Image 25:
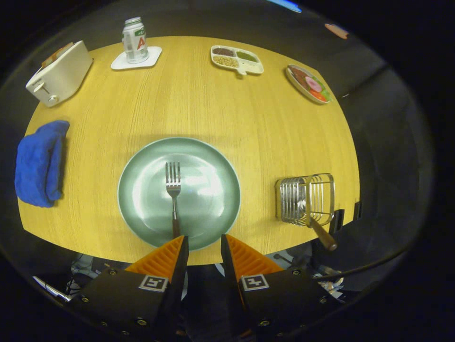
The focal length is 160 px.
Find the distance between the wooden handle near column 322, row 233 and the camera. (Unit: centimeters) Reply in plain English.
Looks like 16.5 cm.
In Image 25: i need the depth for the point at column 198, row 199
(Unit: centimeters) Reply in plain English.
Approximately 23.8 cm.
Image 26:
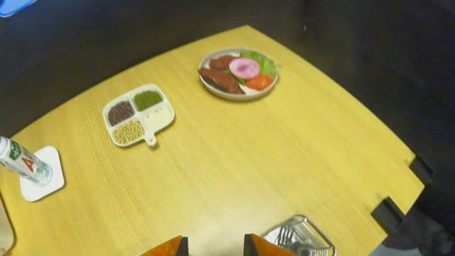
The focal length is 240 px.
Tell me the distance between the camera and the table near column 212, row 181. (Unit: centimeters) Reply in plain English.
Maybe 42.9 cm.
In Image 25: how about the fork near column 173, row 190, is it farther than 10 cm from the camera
Yes.
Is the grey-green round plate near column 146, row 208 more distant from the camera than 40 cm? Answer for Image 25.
No.
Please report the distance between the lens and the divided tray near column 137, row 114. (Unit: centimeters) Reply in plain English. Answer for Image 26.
Maybe 50.9 cm.
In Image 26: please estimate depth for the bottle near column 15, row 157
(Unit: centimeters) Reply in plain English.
Roughly 30.6 cm.
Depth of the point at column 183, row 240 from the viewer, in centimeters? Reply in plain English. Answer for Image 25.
Somewhere near 13.1 cm.
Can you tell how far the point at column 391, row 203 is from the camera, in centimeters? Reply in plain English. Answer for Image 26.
About 36.1 cm.
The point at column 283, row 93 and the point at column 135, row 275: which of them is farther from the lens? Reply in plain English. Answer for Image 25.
The point at column 283, row 93 lies farther out.
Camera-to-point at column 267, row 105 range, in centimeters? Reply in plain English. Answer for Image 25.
The point at column 267, row 105 sits about 33.4 cm away.
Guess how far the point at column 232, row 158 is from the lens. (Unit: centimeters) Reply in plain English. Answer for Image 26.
I'd estimate 46.4 cm.
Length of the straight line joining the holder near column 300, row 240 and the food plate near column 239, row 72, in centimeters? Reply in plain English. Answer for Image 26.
44.6 cm or so.
